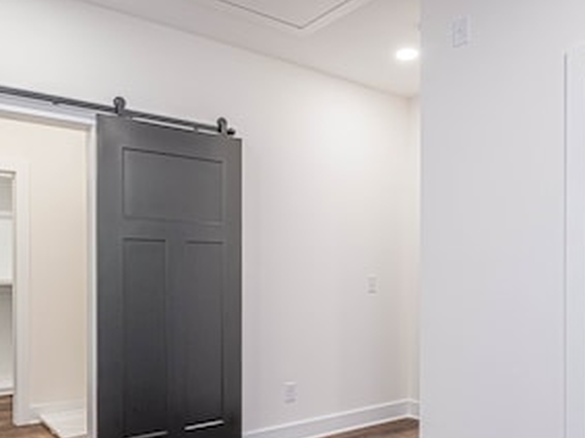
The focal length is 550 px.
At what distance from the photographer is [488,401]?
97.0 inches

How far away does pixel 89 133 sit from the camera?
10.4 feet

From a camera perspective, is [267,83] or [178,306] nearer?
[178,306]

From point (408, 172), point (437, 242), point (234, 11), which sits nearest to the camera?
point (437, 242)

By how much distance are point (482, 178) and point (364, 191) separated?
1779 mm

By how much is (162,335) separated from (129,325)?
212 mm

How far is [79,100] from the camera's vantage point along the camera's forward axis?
10.2 feet

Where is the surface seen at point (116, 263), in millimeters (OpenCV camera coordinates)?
(-974, 263, 3061)

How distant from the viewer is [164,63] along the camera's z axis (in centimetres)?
348

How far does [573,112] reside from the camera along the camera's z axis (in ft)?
7.47

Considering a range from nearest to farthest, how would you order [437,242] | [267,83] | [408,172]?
1. [437,242]
2. [267,83]
3. [408,172]

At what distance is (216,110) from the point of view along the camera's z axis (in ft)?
12.0

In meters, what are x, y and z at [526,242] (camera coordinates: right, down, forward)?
(1.01, 0.12, 2.39)

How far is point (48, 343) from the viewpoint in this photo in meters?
4.49

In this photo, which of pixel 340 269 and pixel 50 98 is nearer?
pixel 50 98

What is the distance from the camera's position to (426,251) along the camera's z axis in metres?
2.84

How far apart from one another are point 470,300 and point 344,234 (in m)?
1.68

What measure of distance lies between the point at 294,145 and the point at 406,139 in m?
1.19

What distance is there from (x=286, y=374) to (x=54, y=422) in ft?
6.20

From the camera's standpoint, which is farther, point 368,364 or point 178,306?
point 368,364

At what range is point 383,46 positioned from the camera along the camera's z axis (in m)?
3.75

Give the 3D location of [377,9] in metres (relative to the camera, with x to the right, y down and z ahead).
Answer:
(0.48, -1.15, 3.28)

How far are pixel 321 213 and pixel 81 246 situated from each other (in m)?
2.12
